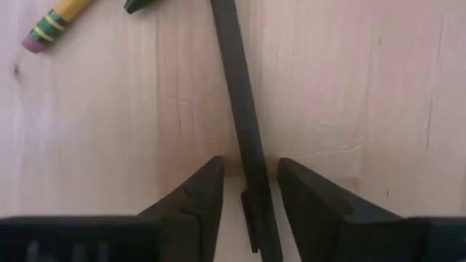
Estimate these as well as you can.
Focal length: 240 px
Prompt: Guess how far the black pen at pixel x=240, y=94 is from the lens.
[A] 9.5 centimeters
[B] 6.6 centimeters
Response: A

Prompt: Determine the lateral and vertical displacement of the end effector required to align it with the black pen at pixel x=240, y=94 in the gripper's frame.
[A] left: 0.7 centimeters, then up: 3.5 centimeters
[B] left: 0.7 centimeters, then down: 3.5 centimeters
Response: A

